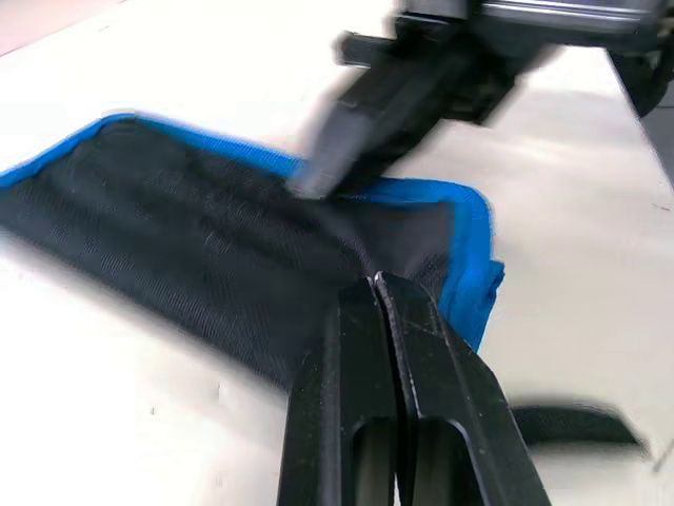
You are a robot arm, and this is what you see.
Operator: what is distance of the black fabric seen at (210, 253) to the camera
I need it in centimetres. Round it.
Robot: It's roughly 13 centimetres from the lens.
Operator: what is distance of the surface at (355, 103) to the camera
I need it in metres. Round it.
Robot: About 0.12 metres from the camera.
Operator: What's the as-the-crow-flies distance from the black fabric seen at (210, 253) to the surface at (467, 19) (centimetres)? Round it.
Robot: Roughly 11 centimetres in a straight line.
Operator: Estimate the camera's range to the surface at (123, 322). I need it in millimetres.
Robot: Depth: 127 millimetres.
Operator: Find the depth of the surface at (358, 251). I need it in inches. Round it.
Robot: Depth: 5 inches.
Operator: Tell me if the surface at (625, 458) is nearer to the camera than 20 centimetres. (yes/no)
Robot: yes
